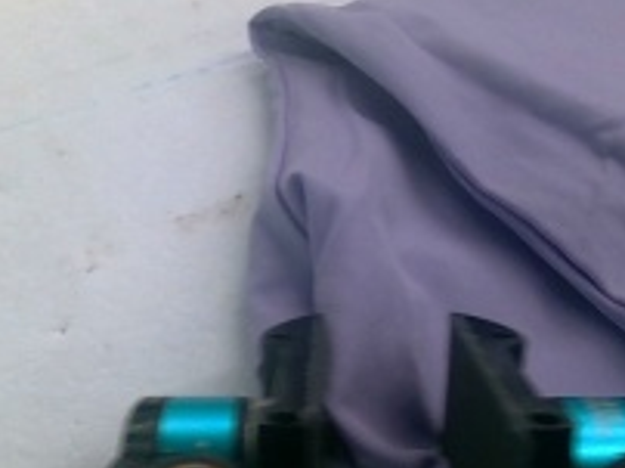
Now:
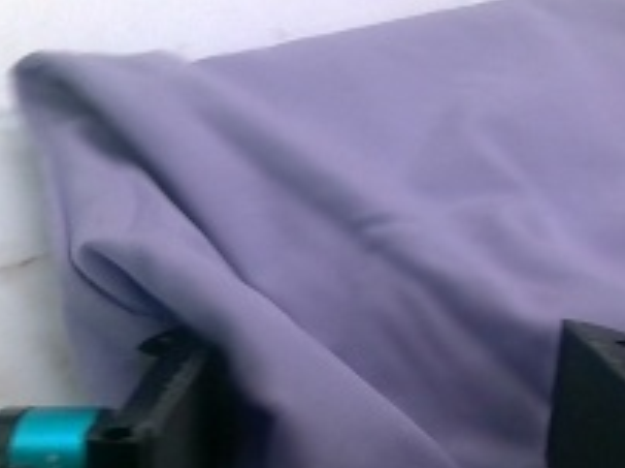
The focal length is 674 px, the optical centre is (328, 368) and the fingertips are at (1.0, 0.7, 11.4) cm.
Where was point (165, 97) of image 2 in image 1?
[392, 30]
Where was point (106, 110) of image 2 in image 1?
[336, 49]
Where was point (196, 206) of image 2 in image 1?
[429, 127]
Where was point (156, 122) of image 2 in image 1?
[384, 55]
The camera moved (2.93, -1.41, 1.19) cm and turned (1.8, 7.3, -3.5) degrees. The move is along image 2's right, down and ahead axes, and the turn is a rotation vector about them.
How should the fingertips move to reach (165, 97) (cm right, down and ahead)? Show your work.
Same point in image 1: (392, 30)
Lens distortion: small
Without the rotation = (392, 30) rotated by (-1.8, -7.3, 3.5) degrees = (325, 60)
Disparity in x = 325 − 165 = 160 px
Pixels from centre = 325 − 328 = -3 px
Depth = (focal length × move right − pixels from centre × move ahead) / disparity = (674 × 2.93 − (-3) × 1.19) / 160 = (1974.82 − (-3.57)) / 160 = 1978.39 / 160 = 12.4 cm
Right of the camera = (x − centre x) × depth / focal length = (165 − 328) × 12.4 / 674 = -3.0 cm
Down from the camera = (y − centre y) × depth / focal length = (97 − 368) × 12.4 / 674 = -5.0 cm
Offset = (right, down, depth) − fingertips = (-3.0, -5.0, 12.4) − (1.0, 0.7, 11.4) = (-4.0, -5.7, 1.0) cm
Between the fingers? no
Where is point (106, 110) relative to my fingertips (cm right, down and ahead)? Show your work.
Same point in image 1: (336, 49)
Lens distortion: small
Without the rotation = (336, 49) rotated by (-1.8, -7.3, 3.5) degrees = (269, 72)
Disparity in x = 269 − 106 = 163 px
Pixels from centre = 269 − 328 = -59 px
Depth = (focal length × move right − pixels from centre × move ahead) / disparity = (674 × 2.93 − (-59) × 1.19) / 163 = (1974.82 − (-70.21)) / 163 = 2045.03 / 163 = 12.5 cm
Right of the camera = (x − centre x) × depth / focal length = (106 − 328) × 12.5 / 674 = -4.1 cm
Down from the camera = (y − centre y) × depth / focal length = (110 − 368) × 12.5 / 674 = -4.8 cm
Offset = (right, down, depth) − fingertips = (-4.1, -4.8, 12.5) − (1.0, 0.7, 11.4) = (-5.1, -5.5, 1.1) cm
Between the fingers? no
